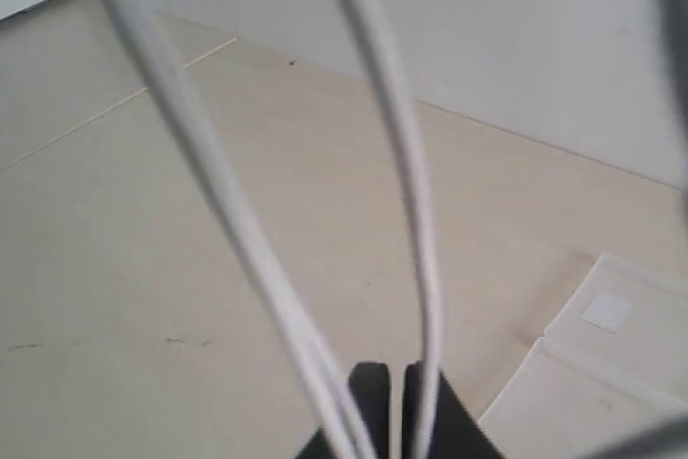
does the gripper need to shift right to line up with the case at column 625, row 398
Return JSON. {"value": true}
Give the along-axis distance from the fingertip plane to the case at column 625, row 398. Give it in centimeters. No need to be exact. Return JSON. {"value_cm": 24}
